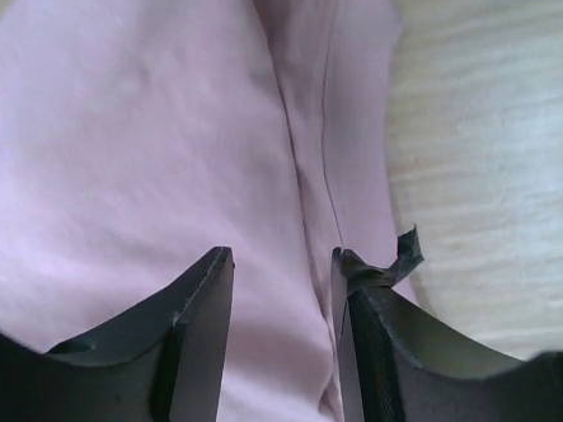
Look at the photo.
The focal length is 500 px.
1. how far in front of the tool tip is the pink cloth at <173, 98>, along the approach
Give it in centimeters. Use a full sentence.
In the gripper's forward direction, the gap from the tips to the pink cloth at <173, 98> measures 6.7 cm.
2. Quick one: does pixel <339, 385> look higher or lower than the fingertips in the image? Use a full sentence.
In the image, pixel <339, 385> appears lower than the fingertips.
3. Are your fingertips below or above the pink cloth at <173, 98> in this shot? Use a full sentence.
The fingertips appear below the pink cloth at <173, 98> in the shot.
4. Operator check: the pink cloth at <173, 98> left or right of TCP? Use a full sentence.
Compared with the jaws, the pink cloth at <173, 98> is off to the left.
